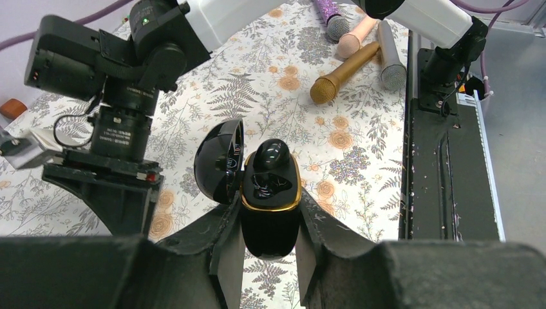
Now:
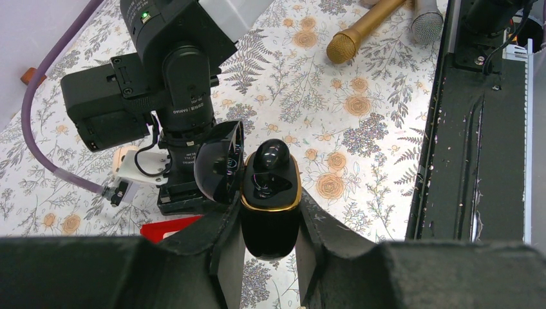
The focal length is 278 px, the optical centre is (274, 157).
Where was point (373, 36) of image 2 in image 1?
[349, 83]
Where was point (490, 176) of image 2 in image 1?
[464, 200]
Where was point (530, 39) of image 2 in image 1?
[475, 90]
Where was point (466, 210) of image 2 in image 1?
[448, 232]
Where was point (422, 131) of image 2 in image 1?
[400, 162]
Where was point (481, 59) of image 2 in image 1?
[440, 103]
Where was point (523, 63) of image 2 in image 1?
[473, 108]
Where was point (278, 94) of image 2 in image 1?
[266, 129]
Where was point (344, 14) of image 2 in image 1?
[322, 65]
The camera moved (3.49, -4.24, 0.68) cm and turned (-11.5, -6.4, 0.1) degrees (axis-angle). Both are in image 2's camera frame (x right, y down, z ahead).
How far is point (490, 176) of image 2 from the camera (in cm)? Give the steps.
Same point in image 1: (464, 200)
Lens distortion: small
Without the rotation = (464, 200) rotated by (11.5, 6.4, -0.1) degrees = (511, 145)
Parallax in y = 145 - 176 = -31 px
Pixels from centre = 145 - 157 = -12 px
Depth = (focal length · move down - pixels from centre · move ahead) / parallax = (278 · (-4.24) - (-12) · 0.68) / (-31) = (-1178.72 - (-8.16)) / (-31) = -1170.56 / (-31) = 37.8 cm
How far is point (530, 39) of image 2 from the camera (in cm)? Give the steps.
Same point in image 1: (475, 90)
Lens distortion: small
Without the rotation = (475, 90) rotated by (11.5, 6.4, -0.1) degrees = (546, 16)
Parallax in y = 16 - 39 = -23 px
Pixels from centre = 16 - 157 = -141 px
Depth = (focal length · move down - pixels from centre · move ahead) / parallax = (278 · (-4.24) - (-141) · 0.68) / (-23) = (-1178.72 - (-95.88)) / (-23) = -1082.84 / (-23) = 47.1 cm
